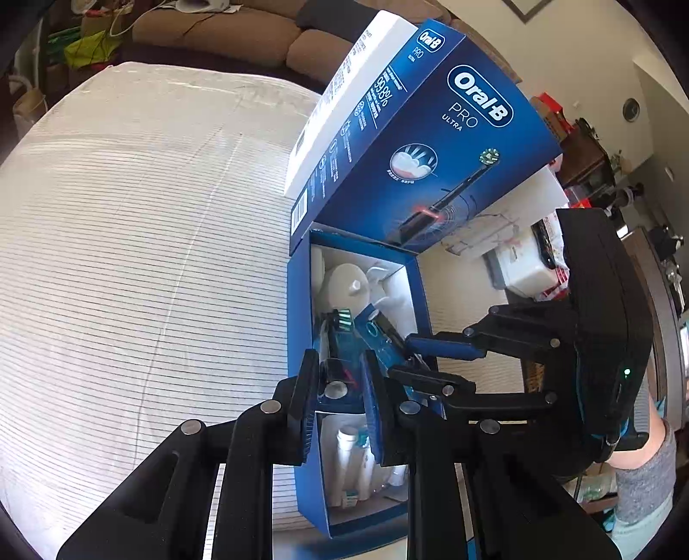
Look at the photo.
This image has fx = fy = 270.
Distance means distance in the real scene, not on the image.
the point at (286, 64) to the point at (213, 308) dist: 87.0 centimeters
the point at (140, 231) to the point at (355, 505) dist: 27.3 centimeters
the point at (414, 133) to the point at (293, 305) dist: 14.4 centimeters
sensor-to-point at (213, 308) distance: 18.4 centimeters
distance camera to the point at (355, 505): 14.3 centimeters
